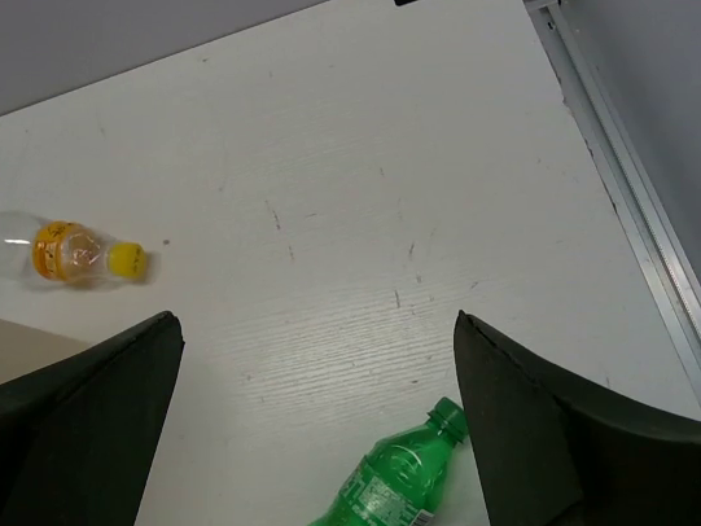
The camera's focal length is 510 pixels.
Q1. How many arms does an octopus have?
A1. An octopus has eight arms.

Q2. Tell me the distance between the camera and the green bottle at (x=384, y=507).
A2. 12.7 inches.

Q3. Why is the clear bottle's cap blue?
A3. It's not blue; it's yellow.

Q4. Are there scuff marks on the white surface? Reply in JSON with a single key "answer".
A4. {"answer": "yes"}

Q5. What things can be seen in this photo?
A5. Two plastic bottles on a scuffed white surface, the gripper's dark fingers, a metal track on the right, and part of a beige object at the left edge.

